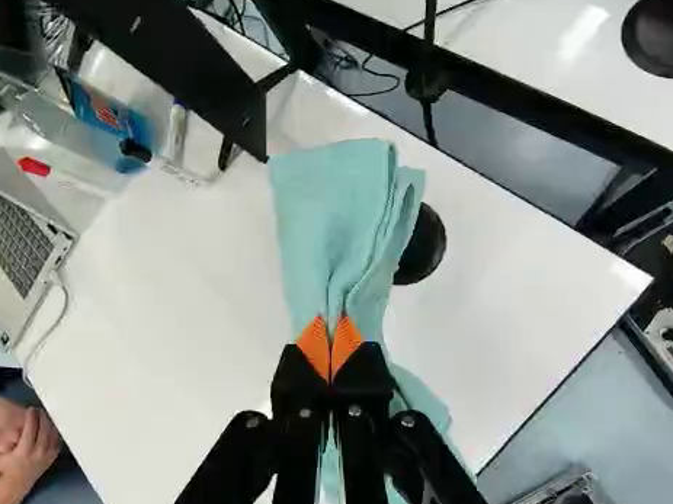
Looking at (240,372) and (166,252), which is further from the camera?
(166,252)

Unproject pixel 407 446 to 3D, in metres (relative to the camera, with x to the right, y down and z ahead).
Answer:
(0.024, 0.065, 0.114)

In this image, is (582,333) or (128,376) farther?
(128,376)

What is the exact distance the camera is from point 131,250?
0.482 meters

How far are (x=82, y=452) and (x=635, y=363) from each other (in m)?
1.219

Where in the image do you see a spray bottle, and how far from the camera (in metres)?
[44,108], 0.385 metres

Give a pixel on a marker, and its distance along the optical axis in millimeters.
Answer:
(175, 138), 470 millimeters

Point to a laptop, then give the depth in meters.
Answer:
[6,231], 0.563 meters

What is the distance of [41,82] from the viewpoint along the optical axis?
1.258 feet

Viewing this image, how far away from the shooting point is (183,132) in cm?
48.1

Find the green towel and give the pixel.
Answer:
(346, 222)

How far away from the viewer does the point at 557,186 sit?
1.038 metres

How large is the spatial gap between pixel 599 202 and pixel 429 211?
0.906 metres

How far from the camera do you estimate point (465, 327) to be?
32.5 centimetres

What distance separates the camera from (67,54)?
0.567 m

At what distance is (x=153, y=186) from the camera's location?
48.6cm

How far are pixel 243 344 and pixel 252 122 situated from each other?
24.2cm

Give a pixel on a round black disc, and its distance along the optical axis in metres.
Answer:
(425,247), 0.348 metres

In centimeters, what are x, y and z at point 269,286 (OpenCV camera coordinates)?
(-7.7, 4.1, 40.0)

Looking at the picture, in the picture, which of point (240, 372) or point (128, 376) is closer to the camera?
point (240, 372)

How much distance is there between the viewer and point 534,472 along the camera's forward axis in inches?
36.58

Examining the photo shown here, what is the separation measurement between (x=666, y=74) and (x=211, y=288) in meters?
0.490
